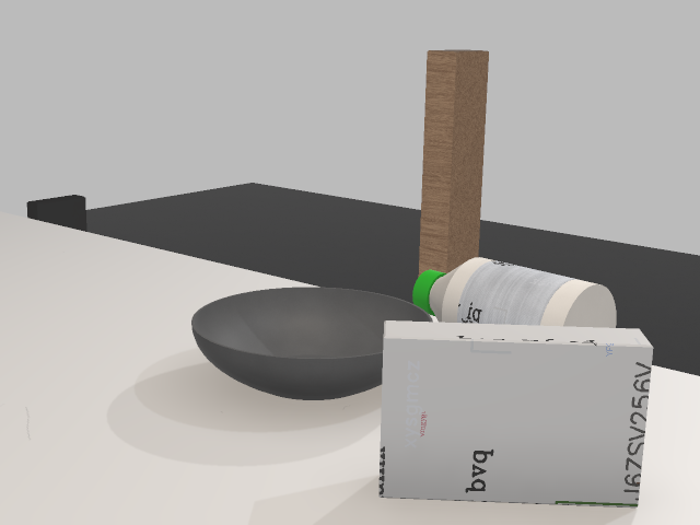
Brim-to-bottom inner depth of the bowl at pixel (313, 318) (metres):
0.036
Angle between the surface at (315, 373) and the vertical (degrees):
21
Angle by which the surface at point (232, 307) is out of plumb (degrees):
16
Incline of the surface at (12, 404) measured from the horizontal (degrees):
0
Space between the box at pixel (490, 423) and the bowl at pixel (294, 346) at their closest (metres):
0.062
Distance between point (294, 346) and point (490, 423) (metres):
0.223
